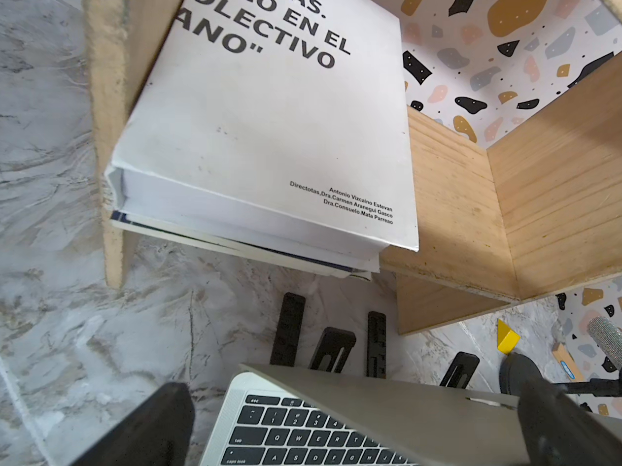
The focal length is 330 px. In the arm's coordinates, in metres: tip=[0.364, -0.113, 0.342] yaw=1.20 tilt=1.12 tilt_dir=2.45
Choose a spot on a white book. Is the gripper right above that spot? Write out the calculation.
White book: at (269, 107)
Going straight down, the gripper lands at: (180, 423)
Gap right in the picture ≈ -0.031 m, ignoring height (the point only appears right of the landing spot because of the viewpoint)
Gap up in the picture ≈ 0.133 m
Picture right, in the arm's axes = (cos(yaw), sin(yaw)) = (cos(1.20), sin(1.20)) = (0.362, 0.932)
Picture up, in the arm's axes = (-sin(yaw), cos(yaw)) = (-0.932, 0.362)
Move = gap right * picture right + gap up * picture up = -0.031 * (0.362, 0.932) + 0.133 * (-0.932, 0.362) = (-0.135, 0.019) m
Target = tip + move = (0.364, -0.113) + (-0.135, 0.019) = (0.229, -0.094) m
Distance to move = sqrt((-0.135)^2 + 0.019^2) = 0.136 m
Lined up (within 0.02 m)? 0.136 >= 0.02, so no
